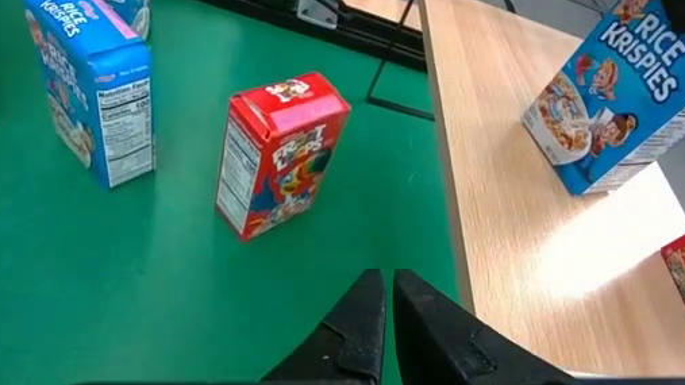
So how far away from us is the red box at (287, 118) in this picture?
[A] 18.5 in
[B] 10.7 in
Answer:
[B]
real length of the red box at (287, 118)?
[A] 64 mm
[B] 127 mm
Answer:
[B]
